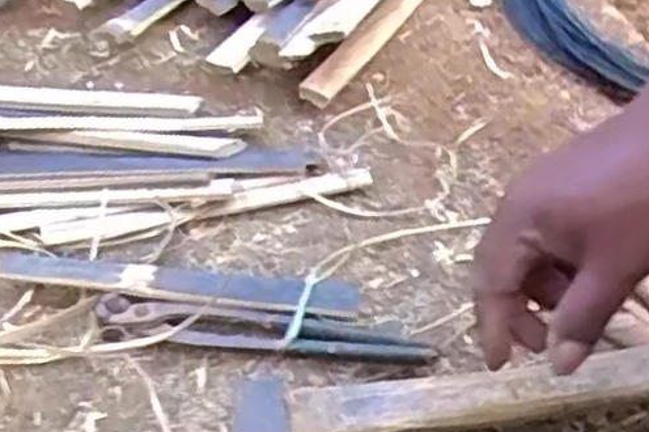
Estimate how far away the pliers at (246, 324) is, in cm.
58.8
